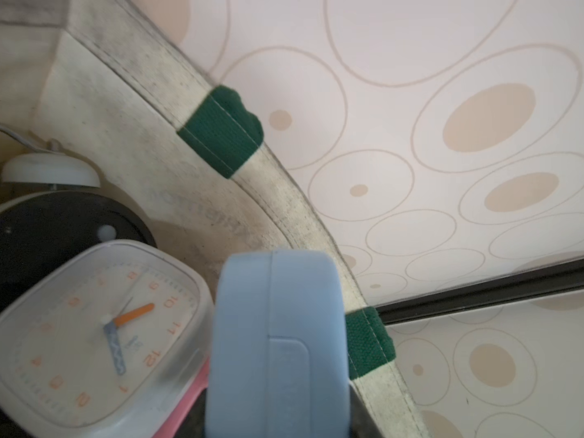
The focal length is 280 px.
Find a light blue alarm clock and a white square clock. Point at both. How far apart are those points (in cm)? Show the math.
Light blue alarm clock: at (275, 362), depth ≈ 7.6 cm
White square clock: at (96, 337), depth ≈ 13.4 cm
Gap in the image plane ≈ 8.8 cm
Depth gap = 13.4 − 7.6 = 5.8 cm
Distance = √(gap in the image plane² + depth gap²) = √(8.8² + 5.8²) = 10.5 cm
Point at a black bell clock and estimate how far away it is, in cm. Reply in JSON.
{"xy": [24, 255], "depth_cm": 14.3}
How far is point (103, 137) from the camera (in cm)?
16.1
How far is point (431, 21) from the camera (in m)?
0.159
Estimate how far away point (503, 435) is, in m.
0.388
